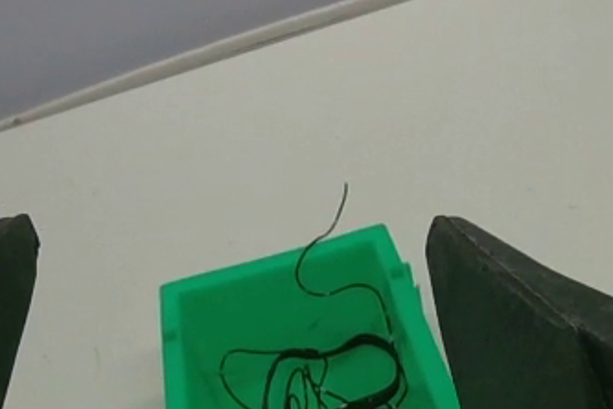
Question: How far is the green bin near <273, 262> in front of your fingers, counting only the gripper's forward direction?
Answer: 100 millimeters

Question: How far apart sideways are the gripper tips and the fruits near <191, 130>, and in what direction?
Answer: can't see any fruits

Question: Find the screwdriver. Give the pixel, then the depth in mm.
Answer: can't see any screwdriver

